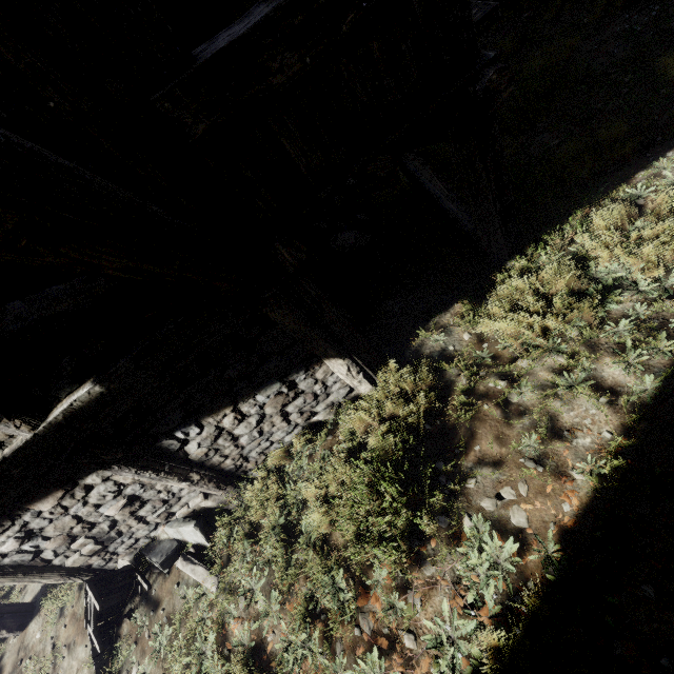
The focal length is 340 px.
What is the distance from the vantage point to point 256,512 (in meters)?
4.23

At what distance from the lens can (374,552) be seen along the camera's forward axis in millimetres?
3172

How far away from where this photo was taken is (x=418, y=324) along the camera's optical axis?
457cm

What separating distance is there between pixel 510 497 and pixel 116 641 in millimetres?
5318

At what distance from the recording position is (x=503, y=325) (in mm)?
3564

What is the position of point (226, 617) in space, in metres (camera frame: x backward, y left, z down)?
(-3.72, 1.22, 3.10)

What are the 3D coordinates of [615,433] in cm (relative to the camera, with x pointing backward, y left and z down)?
(-257, -212, 73)

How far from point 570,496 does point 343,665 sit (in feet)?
7.62

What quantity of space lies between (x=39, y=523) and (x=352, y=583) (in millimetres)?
3538

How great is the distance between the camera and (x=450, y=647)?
2.54 metres

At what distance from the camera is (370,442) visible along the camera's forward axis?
3637 mm

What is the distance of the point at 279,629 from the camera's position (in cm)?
331

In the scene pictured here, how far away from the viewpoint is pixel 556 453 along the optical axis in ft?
9.25

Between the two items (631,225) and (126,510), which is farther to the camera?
(126,510)

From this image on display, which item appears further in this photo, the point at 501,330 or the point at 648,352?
the point at 501,330

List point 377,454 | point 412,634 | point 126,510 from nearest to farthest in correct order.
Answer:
point 412,634
point 377,454
point 126,510

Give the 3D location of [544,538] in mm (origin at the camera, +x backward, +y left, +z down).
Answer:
(-2562, -1582, 1533)

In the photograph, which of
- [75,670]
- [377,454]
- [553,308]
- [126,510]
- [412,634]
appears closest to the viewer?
[412,634]

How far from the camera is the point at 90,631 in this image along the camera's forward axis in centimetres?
427

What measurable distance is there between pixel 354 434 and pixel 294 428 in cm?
79

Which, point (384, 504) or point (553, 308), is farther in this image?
point (553, 308)

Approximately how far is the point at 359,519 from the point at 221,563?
2092 mm

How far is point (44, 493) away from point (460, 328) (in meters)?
4.83
